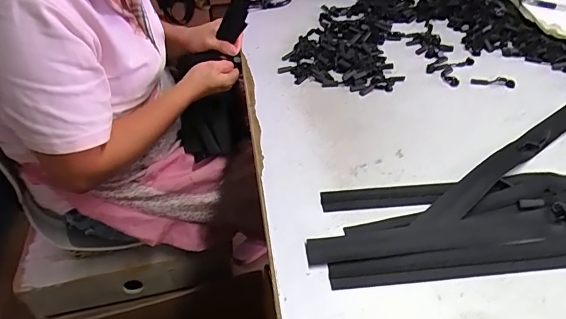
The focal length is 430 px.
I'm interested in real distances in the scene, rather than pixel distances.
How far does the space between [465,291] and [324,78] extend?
379 mm

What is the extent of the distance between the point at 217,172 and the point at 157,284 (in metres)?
0.273

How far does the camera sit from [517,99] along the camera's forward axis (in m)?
0.592

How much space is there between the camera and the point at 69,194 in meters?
0.662

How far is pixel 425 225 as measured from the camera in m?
0.425

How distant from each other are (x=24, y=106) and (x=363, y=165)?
40.7 centimetres

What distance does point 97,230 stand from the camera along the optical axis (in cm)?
75.4

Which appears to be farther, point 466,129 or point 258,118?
point 258,118

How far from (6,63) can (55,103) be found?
6.5 centimetres

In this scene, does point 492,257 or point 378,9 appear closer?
point 492,257

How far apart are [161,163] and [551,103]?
578 millimetres

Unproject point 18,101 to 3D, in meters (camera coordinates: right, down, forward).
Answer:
(-0.311, -0.069, 0.508)

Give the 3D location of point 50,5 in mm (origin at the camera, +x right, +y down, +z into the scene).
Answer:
(-259, -172, 481)

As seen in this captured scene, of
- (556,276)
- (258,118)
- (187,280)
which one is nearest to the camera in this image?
(556,276)

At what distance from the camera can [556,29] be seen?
661 mm

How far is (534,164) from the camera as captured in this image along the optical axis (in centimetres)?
48.5

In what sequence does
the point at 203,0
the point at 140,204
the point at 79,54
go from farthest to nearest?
the point at 203,0, the point at 140,204, the point at 79,54

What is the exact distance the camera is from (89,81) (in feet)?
1.772

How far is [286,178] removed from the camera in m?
0.503

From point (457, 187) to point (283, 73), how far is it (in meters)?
0.330

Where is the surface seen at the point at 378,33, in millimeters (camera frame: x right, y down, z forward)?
(165, -220, 749)

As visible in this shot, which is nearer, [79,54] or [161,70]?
[79,54]

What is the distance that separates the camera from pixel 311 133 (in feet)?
1.851
